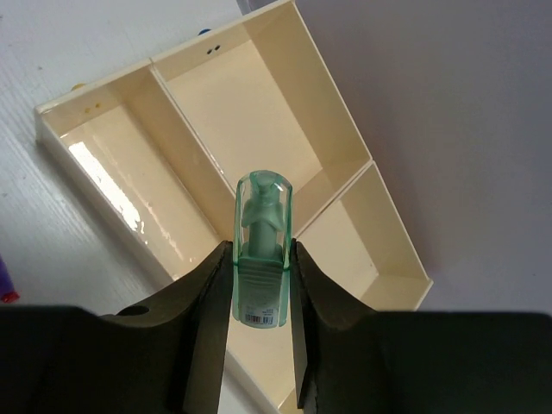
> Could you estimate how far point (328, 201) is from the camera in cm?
30.4
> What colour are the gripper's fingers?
Black
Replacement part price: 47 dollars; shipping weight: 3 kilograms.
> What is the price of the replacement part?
The replacement part costs 47 dollars.
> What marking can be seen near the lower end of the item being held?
A barcode
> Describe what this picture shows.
A black gripper holds a translucent green object above a cream tray divided into compartments, which sits on a pale surface.
